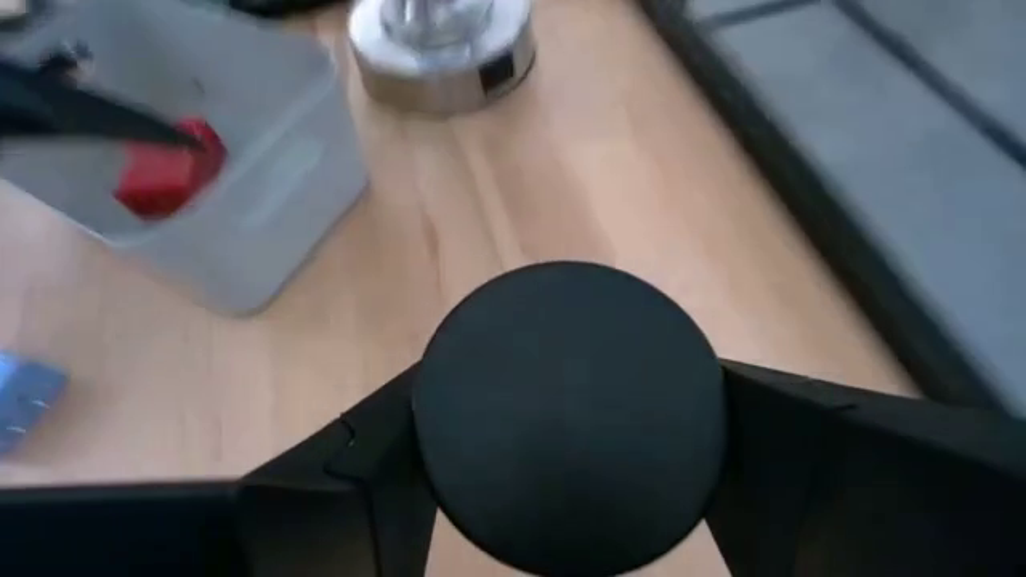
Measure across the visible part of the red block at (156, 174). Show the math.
Physical size ≈ 7.0 cm
Edge pixels: (124, 205), (208, 126)
Size in the image = √((208 − 124)² + (205 − 126)²) = 115 px
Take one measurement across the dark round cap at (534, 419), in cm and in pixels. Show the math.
Physical size ≈ 4.6 cm
Edge pixels: (416, 419), (725, 419)
Size in the image = 725 − 416 = 309 px
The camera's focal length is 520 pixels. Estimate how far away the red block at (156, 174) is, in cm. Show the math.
Depth = focal length × physical size / size in the image = 520 × 7.0 / 115 = 31.7 cm
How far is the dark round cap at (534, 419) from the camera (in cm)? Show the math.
Depth = focal length × physical size / size in the image = 520 × 4.6 / 309 = 7.7 cm
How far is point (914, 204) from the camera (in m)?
1.288
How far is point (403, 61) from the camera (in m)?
0.338
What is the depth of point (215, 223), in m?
0.227
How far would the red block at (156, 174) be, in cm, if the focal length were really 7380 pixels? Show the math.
Depth = focal length × physical size / size in the image = 7380 × 7.0 / 115 = 449.2 cm
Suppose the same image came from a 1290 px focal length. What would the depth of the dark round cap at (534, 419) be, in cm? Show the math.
Depth = focal length × physical size / size in the image = 1290 × 4.6 / 309 = 19.2 cm
